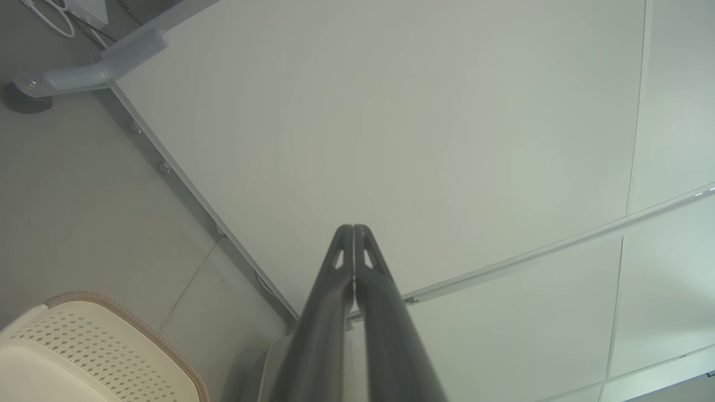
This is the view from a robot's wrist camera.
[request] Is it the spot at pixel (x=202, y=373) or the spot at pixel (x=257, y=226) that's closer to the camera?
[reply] spot at pixel (x=202, y=373)
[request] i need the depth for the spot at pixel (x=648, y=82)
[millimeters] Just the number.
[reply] 630
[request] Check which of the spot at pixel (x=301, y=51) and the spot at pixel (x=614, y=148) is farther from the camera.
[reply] spot at pixel (x=614, y=148)
